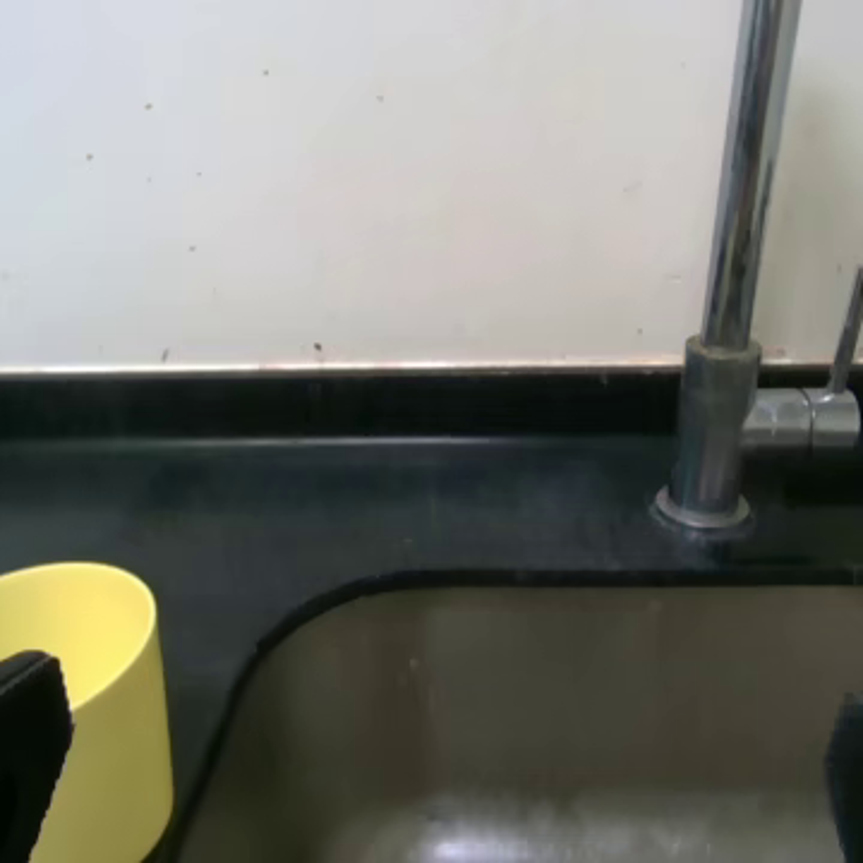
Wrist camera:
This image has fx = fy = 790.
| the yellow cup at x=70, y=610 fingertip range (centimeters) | 21.2 |
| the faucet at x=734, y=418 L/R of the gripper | right |
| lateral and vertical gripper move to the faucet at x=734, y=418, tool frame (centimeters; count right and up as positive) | 14.6, -11.3 |
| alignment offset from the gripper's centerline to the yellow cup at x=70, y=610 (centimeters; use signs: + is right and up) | -13.1, -10.3 |
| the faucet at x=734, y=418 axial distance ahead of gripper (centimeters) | 30.0 |
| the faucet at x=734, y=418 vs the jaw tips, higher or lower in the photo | higher |
